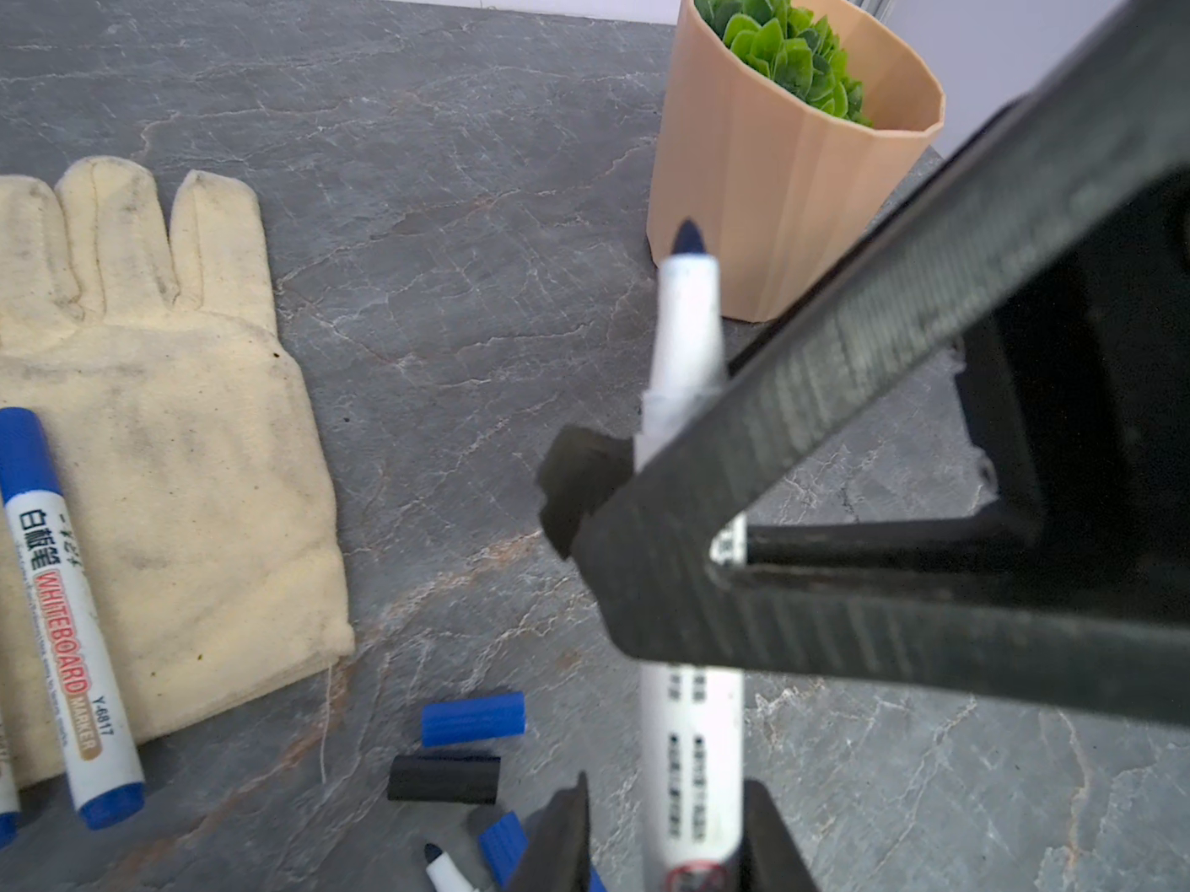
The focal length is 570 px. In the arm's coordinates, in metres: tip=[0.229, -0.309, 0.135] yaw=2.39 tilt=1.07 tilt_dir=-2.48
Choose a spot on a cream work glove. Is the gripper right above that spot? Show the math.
Cream work glove: pixel (76, 317)
Spot straight below the gripper: (642, 826)
Offset right in the picture ~ -0.199 m
Offset up in the picture ~ 0.169 m
Picture right, in the arm's axes = (cos(yaw), sin(yaw)) = (cos(2.39), sin(2.39)) = (-0.731, 0.683)
Picture up, in the arm's axes = (-sin(yaw), cos(yaw)) = (-0.683, -0.731)
Move = offset right * picture right + offset up * picture up = -0.199 * (-0.731, 0.683) + 0.169 * (-0.683, -0.731) = (0.030, -0.259) m
Target = tip + move = (0.229, -0.309) + (0.030, -0.259) = (0.259, -0.568) m
Length of the move = sqrt(0.030**2 + (-0.259)**2) = 0.261 m
Lined up (within 0.02 m)? 0.261 >= 0.02, so no
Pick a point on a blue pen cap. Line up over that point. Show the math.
Blue pen cap: pixel (464, 721)
Spot straight below the gripper: (642, 826)
Offset right in the picture ~ -0.031 m
Offset up in the picture ~ 0.038 m
Picture right, in the arm's axes = (cos(yaw), sin(yaw)) = (cos(2.39), sin(2.39)) = (-0.731, 0.683)
Picture up, in the arm's axes = (-sin(yaw), cos(yaw)) = (-0.683, -0.731)
Move = offset right * picture right + offset up * picture up = -0.031 * (-0.731, 0.683) + 0.038 * (-0.683, -0.731) = (-0.003, -0.049) m
Target = tip + move = (0.229, -0.309) + (-0.003, -0.049) = (0.226, -0.358) m
Length of the move = sqrt((-0.003)**2 + (-0.049)**2) = 0.049 m
Lined up already (within 0.02 m)? 0.049 >= 0.02, so no
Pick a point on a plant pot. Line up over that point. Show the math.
Plant pot: pixel (779, 176)
Spot straight below the gripper: (642, 826)
Offset right in the picture ~ 0.069 m
Offset up in the picture ~ 0.244 m
Picture right, in the arm's axes = (cos(yaw), sin(yaw)) = (cos(2.39), sin(2.39)) = (-0.731, 0.683)
Picture up, in the arm's axes = (-sin(yaw), cos(yaw)) = (-0.683, -0.731)
Move = offset right * picture right + offset up * picture up = 0.069 * (-0.731, 0.683) + 0.244 * (-0.683, -0.731) = (-0.217, -0.131) m
Target = tip + move = (0.229, -0.309) + (-0.217, -0.131) = (0.012, -0.440) m
Length of the move = sqrt((-0.217)**2 + (-0.131)**2) = 0.253 m
Lined up already (within 0.02 m)? 0.253 >= 0.02, so no
